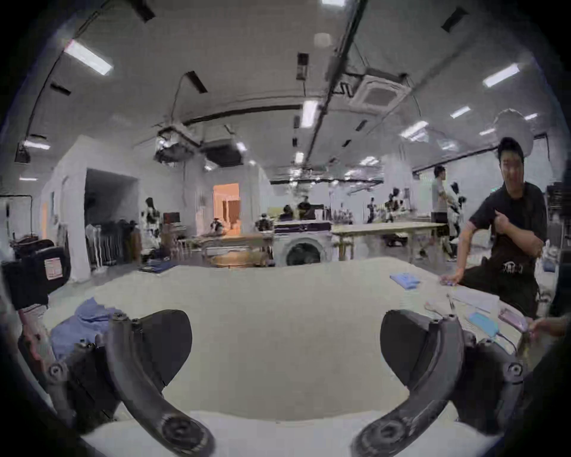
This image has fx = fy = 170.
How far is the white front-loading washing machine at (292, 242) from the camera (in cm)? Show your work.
Real size ≈ 59.1 cm
Opposite edges: (272, 244), (331, 240)
Apparent size = √((331 - 272)² + (244 - 240)²) = 59 px
Distance = focal length × real size / apparent size = 170 × 59.1 / 59 = 170.3 cm
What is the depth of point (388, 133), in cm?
544.8
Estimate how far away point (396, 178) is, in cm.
552.3
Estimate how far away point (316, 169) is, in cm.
811.2
